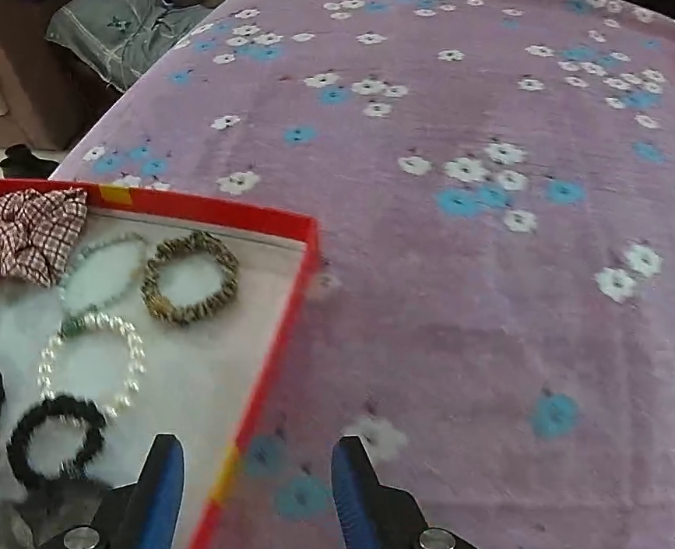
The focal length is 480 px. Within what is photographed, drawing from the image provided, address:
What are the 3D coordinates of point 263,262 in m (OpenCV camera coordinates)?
(-0.041, -0.007, 0.263)

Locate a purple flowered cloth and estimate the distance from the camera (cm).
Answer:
(497,177), 30.2 cm

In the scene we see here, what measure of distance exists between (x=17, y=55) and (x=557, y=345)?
180.8 centimetres

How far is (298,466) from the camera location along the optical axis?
203 mm

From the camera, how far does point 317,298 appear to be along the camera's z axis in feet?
0.840

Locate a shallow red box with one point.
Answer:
[265, 378]

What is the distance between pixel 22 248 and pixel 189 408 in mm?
152

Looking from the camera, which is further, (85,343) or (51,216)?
(51,216)

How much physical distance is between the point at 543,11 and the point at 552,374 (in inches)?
17.59

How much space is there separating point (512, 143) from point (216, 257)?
22.1 centimetres

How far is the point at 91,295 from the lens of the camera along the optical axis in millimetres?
256

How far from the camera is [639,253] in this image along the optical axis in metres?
0.260

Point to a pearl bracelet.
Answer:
(92, 363)

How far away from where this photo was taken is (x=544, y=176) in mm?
300

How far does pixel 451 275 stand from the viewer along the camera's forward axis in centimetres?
25.9

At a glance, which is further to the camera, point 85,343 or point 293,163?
point 293,163

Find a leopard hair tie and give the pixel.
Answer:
(191, 279)

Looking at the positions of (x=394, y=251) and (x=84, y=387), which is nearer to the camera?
(x=84, y=387)

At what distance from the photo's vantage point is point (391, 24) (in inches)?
17.38

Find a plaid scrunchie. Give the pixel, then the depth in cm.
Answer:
[34, 234], 25.8 cm

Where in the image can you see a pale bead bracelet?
(100, 269)

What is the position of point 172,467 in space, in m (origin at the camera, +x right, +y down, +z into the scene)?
(-0.037, 0.044, 0.098)

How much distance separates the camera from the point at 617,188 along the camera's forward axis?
0.292 m
